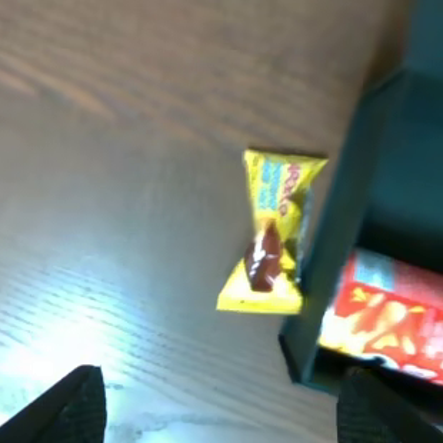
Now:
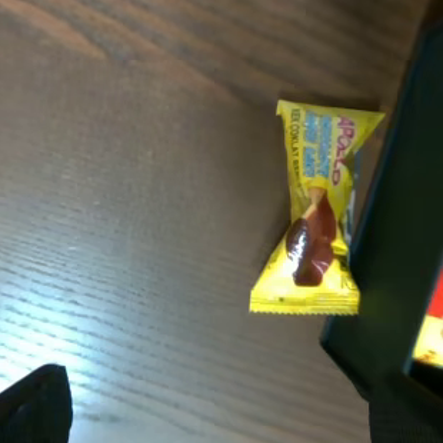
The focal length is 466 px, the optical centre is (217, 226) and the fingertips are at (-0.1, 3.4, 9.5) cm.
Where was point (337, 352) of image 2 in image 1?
[286, 344]
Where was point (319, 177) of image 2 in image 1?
[269, 210]
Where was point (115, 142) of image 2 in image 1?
[123, 180]
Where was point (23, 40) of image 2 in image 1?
[59, 107]
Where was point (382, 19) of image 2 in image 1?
[330, 86]
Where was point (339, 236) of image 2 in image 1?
[286, 254]
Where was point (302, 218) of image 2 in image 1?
[255, 241]
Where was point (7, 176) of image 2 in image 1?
[46, 203]
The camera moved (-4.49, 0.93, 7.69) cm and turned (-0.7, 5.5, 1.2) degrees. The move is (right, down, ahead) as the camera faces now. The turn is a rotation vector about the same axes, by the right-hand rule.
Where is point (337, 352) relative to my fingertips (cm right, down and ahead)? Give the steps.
In image 1: (286, 344)
Lens distortion: small
Corrected for the turn = (286, 344) rotated by (0.7, -5.5, -1.2) degrees = (243, 336)
Disparity in x = 243 - 337 = -94 px
Pixels from centre = 243 - 217 = 26 px
Depth = (focal length * move right - pixels from centre * move ahead) / disparity = (466 * (-4.49) - 26 * 7.69) / (-94) = (-2092.34 - 199.94) / (-94) = -2292.28 / (-94) = 24.4 cm
Right of the camera = (x - centre x) * depth / focal length = (337 - 217) * 24.4 / 466 = 6.3 cm
Down from the camera = (y - centre y) * depth / focal length = (352 - 226) * 24.4 / 466 = 6.6 cm
From the fingertips = (right, down, depth) - fingertips = (6.3, 6.6, 24.4) - (-0.1, 3.4, 9.5) = (6.4, 3.2, 14.9) cm
Would the fingertips close on that exact spot? no
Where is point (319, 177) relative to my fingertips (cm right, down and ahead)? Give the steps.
In image 1: (269, 210)
Lens distortion: small
Corrected for the turn = (269, 210) rotated by (0.7, -5.5, -1.2) degrees = (224, 204)
Disparity in x = 224 - 319 = -95 px
Pixels from centre = 224 - 217 = 7 px
Depth = (focal length * move right - pixels from centre * move ahead) / disparity = (466 * (-4.49) - 7 * 7.69) / (-95) = (-2092.34 - 53.83) / (-95) = -2146.17 / (-95) = 22.6 cm
Right of the camera = (x - centre x) * depth / focal length = (319 - 217) * 22.6 / 466 = 4.9 cm
Down from the camera = (y - centre y) * depth / focal length = (177 - 226) * 22.6 / 466 = -2.4 cm
From the fingertips = (right, down, depth) - fingertips = (4.9, -2.4, 22.6) - (-0.1, 3.4, 9.5) = (5.0, -5.8, 13.1) cm
Would the fingertips close on that exact spot? no
